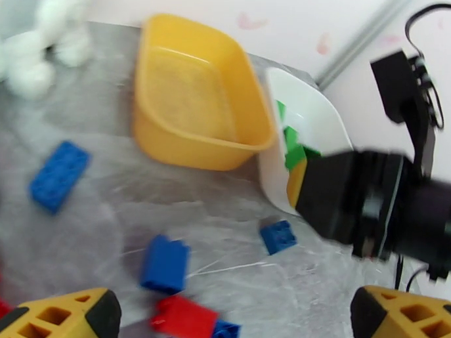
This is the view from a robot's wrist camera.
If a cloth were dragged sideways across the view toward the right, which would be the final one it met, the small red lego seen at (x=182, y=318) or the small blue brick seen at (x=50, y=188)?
The small red lego.
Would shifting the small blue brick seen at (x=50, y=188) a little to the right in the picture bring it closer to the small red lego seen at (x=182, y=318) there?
Yes.
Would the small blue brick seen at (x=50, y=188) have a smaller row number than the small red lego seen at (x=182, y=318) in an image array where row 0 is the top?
Yes.
